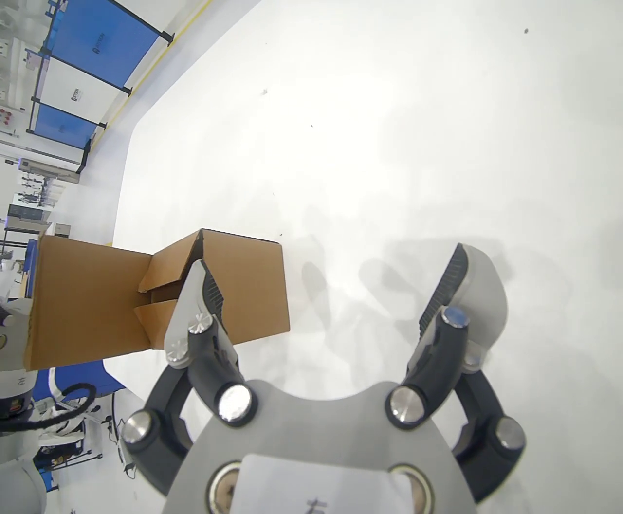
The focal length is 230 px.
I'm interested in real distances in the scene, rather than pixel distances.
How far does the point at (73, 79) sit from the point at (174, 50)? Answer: Approximately 1.80 m.
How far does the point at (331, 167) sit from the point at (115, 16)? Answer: Approximately 4.33 m.
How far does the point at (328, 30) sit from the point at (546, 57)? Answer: Approximately 0.20 m.
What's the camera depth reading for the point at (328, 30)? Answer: Approximately 0.24 m.
